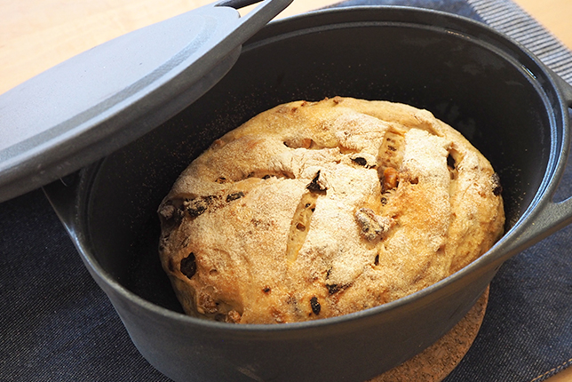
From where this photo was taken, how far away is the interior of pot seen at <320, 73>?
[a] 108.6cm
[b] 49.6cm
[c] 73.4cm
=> b
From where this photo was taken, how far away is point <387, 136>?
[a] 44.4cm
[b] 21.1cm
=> a
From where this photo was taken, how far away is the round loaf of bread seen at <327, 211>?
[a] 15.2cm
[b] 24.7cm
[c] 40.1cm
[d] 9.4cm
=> c
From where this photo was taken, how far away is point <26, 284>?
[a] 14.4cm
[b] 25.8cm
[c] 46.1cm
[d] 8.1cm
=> c
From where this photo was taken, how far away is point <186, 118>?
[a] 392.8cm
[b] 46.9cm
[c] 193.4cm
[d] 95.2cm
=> b
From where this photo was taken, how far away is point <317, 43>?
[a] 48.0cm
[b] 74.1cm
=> a
